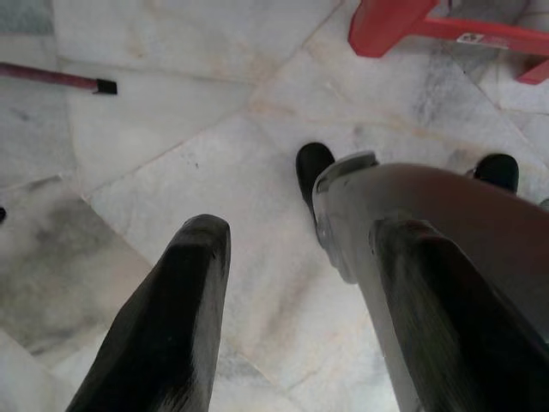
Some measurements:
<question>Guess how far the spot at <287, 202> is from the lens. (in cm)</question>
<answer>63.0 cm</answer>
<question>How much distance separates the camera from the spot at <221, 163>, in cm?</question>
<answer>62.2 cm</answer>
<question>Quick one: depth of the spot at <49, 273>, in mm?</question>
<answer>659 mm</answer>
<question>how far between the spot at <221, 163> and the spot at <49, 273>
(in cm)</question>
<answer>39.3 cm</answer>
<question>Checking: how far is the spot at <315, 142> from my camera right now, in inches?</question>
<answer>24.1 in</answer>
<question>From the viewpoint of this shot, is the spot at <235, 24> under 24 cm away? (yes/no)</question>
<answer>No</answer>
